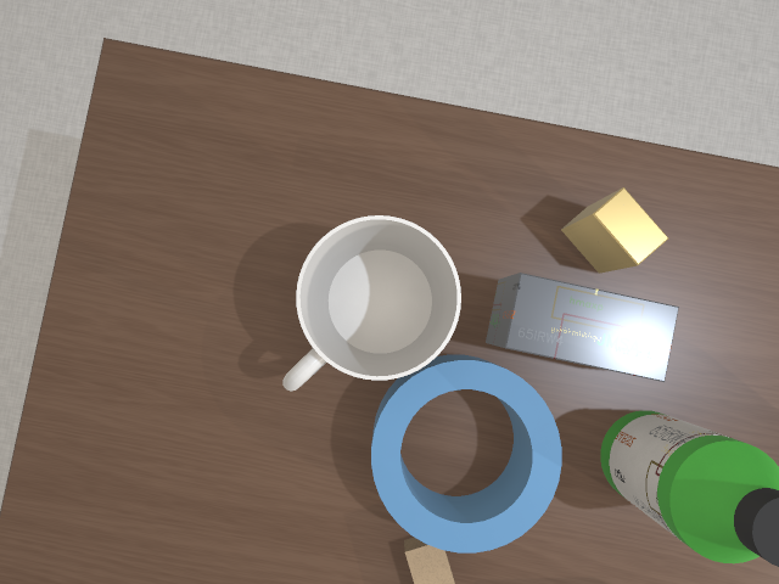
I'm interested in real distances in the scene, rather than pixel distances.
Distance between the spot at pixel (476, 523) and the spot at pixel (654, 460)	104 mm
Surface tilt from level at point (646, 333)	0°
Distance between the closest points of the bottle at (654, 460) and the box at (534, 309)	28 mm
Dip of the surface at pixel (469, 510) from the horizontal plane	90°
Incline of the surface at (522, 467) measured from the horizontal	90°
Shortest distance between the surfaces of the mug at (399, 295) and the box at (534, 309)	32 mm
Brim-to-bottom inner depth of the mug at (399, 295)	84 mm
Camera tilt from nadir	2°
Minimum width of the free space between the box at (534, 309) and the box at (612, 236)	18 mm
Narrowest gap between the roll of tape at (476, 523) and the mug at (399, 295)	7 mm
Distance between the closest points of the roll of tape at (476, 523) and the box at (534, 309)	11 mm
